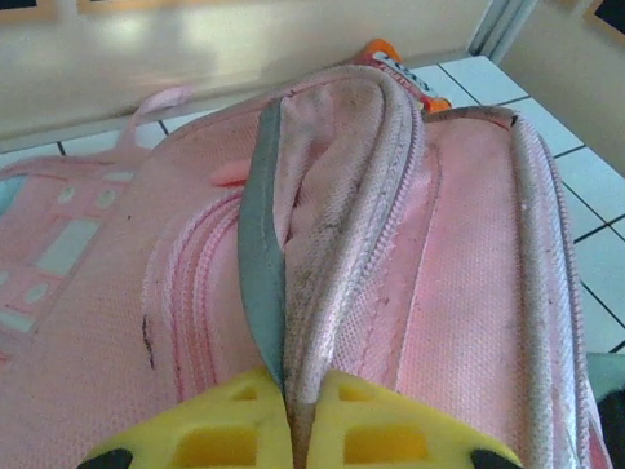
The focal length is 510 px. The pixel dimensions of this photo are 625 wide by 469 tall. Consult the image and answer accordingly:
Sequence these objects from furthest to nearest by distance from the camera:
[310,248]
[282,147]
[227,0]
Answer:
1. [227,0]
2. [282,147]
3. [310,248]

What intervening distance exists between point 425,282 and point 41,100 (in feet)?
1.49

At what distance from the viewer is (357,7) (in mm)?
592

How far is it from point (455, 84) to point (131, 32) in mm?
425

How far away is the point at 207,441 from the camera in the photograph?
7.3 centimetres

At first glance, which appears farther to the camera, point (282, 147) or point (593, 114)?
point (593, 114)

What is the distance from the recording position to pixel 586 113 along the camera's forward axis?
708 mm

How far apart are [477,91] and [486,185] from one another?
0.61 meters

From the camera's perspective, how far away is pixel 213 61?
0.53 metres

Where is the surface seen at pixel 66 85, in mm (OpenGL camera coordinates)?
(-230, 139, -456)

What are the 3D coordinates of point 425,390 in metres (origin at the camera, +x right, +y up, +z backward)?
(0.021, -0.030, -0.100)

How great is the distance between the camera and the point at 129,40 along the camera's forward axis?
46.0 cm

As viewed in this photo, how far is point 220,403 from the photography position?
0.08 metres

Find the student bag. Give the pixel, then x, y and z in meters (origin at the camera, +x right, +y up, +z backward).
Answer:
(439, 233), at (0.030, 0.000, -0.124)

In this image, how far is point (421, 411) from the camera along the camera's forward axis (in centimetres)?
7.6

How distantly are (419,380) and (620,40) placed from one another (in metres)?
0.72

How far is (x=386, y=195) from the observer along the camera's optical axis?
0.11 meters

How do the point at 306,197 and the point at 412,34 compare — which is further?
the point at 412,34
